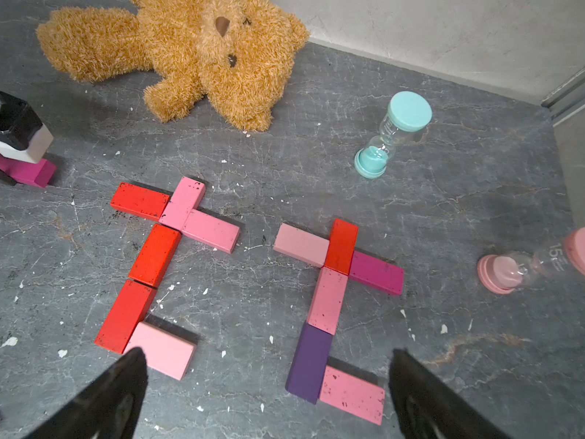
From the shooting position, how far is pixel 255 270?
28.0cm

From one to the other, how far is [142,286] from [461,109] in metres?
0.516

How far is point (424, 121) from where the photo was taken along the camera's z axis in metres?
0.263

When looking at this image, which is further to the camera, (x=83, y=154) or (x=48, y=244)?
(x=83, y=154)

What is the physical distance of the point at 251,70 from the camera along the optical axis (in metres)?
0.283

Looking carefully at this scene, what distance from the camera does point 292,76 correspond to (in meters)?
0.393

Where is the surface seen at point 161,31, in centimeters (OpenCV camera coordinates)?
(-16.4, -21.8, 29.2)

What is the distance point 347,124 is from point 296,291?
241 mm

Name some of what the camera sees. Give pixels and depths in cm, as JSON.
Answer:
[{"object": "teal hourglass", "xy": [389, 132], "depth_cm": 28.2}, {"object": "pink hourglass", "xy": [548, 258], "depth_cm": 25.5}]

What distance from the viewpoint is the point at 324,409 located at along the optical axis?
0.245 m

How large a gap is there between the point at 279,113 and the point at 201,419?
35.5 cm

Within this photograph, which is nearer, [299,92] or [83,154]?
[83,154]

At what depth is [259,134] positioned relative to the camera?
0.345 metres

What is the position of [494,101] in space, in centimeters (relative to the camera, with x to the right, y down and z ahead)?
(33.3, -18.3, 44.0)

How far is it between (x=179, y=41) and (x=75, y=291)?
0.297m

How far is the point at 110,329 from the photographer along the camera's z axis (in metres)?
0.223

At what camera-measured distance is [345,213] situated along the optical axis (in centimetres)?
32.3

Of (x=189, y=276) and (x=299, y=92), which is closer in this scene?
(x=189, y=276)
